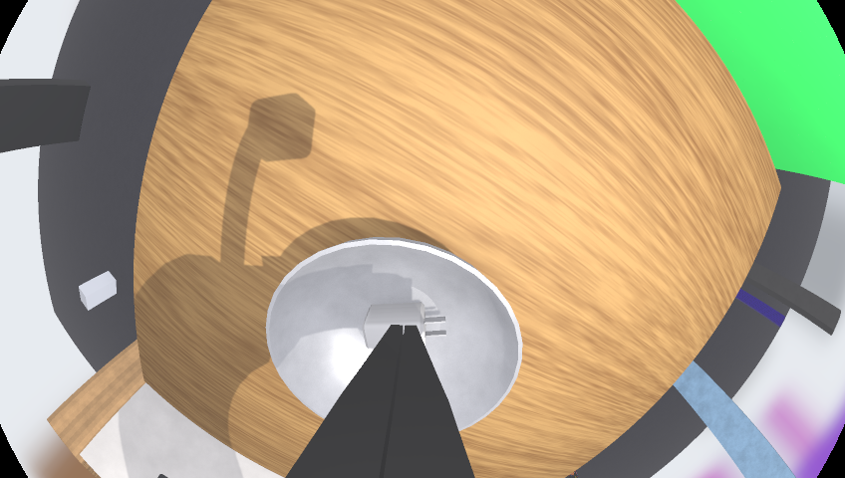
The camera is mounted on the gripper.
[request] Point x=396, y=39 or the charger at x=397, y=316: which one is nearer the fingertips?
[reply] charger at x=397, y=316
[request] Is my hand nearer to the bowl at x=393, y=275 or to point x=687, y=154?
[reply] bowl at x=393, y=275
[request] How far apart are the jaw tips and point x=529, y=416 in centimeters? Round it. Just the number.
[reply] 27
